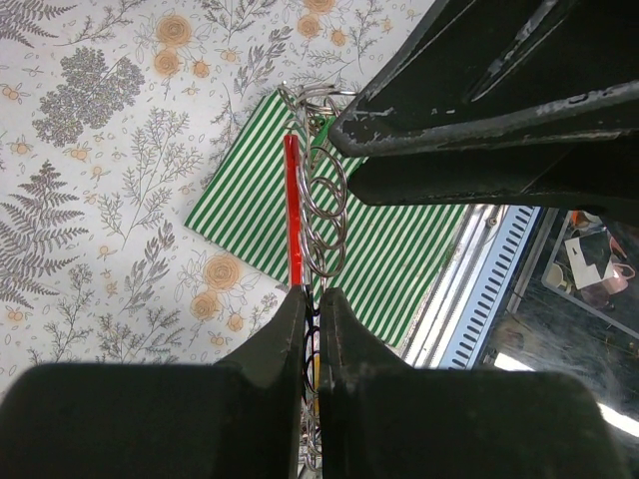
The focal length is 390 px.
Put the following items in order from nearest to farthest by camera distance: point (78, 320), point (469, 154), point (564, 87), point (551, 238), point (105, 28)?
point (564, 87)
point (469, 154)
point (78, 320)
point (105, 28)
point (551, 238)

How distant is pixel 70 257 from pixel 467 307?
45.6cm

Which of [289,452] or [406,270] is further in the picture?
[406,270]

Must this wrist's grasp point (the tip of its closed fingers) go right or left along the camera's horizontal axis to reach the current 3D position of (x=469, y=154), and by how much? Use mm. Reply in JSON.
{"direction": "right", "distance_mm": 52}

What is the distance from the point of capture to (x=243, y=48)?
462mm

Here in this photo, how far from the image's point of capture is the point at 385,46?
1.610 ft

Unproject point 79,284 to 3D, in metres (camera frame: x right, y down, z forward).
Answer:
(-0.259, 0.043, 0.410)

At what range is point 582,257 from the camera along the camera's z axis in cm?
50.4

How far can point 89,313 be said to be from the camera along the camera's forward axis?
1.340 ft

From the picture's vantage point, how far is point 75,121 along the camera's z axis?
42.4 centimetres

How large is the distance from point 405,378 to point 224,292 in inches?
16.46

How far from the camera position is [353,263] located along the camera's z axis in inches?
17.74

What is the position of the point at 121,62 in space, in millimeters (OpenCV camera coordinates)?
(-229, -208, 438)

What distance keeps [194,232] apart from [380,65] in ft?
1.01

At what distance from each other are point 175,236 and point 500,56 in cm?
39.4

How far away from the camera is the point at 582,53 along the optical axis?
9.2 cm

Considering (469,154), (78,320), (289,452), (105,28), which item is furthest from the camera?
(105,28)

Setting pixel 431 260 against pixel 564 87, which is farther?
pixel 431 260

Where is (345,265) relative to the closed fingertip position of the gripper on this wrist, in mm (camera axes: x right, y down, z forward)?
(31, 6, 298)

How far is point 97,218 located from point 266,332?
15.79 inches

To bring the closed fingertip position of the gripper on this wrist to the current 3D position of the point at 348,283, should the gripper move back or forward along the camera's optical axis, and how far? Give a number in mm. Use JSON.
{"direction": "forward", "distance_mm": 299}

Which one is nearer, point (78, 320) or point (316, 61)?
point (78, 320)

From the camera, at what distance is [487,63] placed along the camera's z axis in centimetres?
9.8

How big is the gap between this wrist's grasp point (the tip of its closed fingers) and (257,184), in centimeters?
31.1

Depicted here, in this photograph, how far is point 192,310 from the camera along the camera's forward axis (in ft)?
1.39

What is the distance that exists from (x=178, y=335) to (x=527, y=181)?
1.283ft

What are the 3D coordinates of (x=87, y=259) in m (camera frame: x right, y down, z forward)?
(-0.252, 0.017, 0.413)
